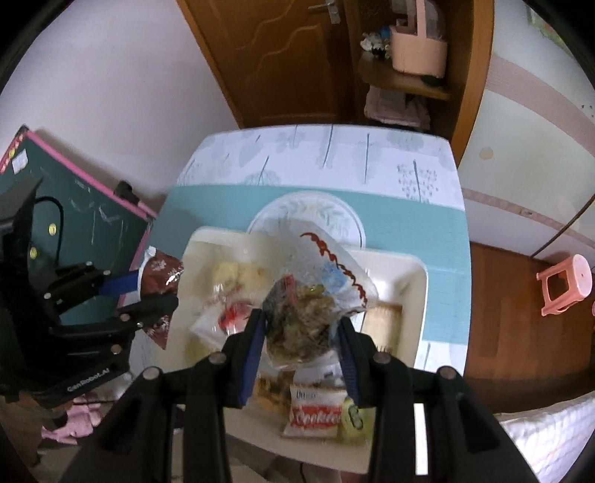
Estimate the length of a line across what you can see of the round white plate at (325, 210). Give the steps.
Physical size: about 17.9 cm
Edge pixels: (262, 209), (361, 222)
Size in pixels = sqrt((361 - 262)^2 + (222 - 209)^2) = 100 px
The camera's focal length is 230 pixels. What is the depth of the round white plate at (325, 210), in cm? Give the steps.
Distance from the camera = focal length * physical size / size in pixels = 230 * 17.9 / 100 = 41.2 cm
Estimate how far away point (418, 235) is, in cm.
32.8
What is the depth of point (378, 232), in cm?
34.6
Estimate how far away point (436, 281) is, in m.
0.293
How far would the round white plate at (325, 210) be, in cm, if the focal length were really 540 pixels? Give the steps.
Distance from the camera = focal length * physical size / size in pixels = 540 * 17.9 / 100 = 96.7 cm
